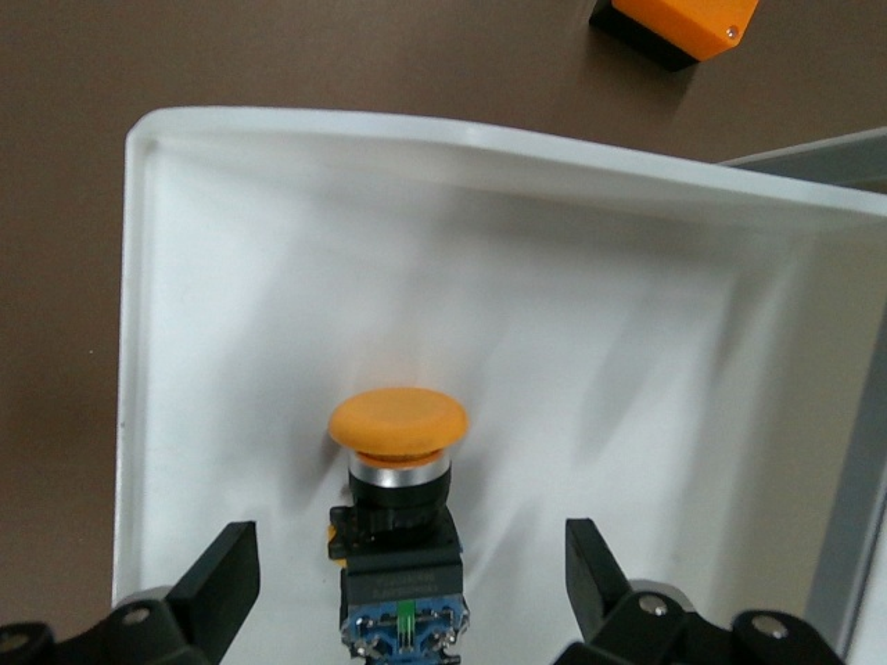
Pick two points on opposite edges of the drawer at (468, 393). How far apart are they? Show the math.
Physical span ≈ 19.8 cm
Edges: (120, 382), (858, 406)
Span in pixels = sqrt((858 - 120)^2 + (406 - 382)^2) = 738 px
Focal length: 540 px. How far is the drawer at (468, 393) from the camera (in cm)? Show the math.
Depth = focal length * physical span / span in pixels = 540 * 19.8 / 738 = 14.5 cm
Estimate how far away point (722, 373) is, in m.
0.175
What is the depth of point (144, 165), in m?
0.138
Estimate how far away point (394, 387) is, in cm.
16.4
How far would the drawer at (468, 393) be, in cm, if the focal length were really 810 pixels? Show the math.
Depth = focal length * physical span / span in pixels = 810 * 19.8 / 738 = 21.7 cm
